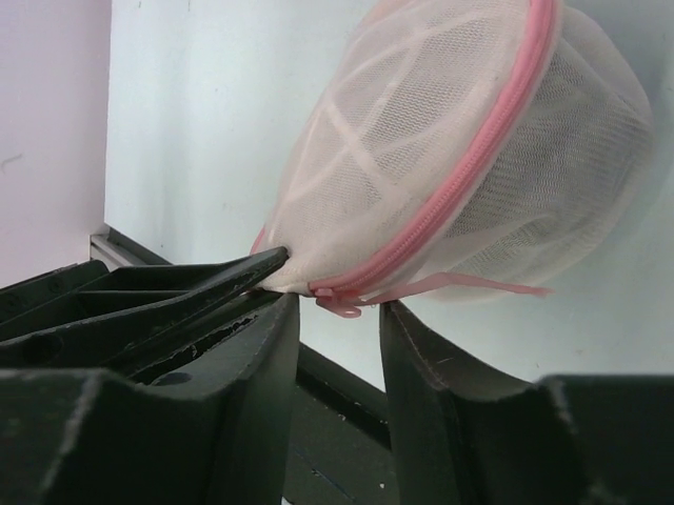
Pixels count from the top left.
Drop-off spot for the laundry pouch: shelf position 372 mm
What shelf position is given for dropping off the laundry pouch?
The shelf position given is 372 mm.
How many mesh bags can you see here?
Just one
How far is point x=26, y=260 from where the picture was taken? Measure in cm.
66.1
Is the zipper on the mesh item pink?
Yes, it is
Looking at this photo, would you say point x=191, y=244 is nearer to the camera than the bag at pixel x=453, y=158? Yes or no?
no
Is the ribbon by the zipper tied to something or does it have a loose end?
The ribbon has a loose end sticking out to the right.
